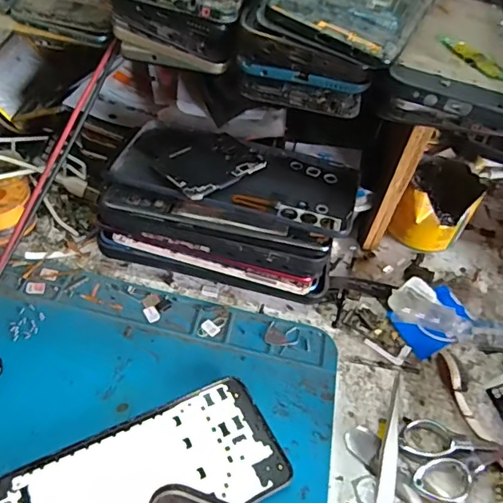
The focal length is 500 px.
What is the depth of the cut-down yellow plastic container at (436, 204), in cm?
41.4
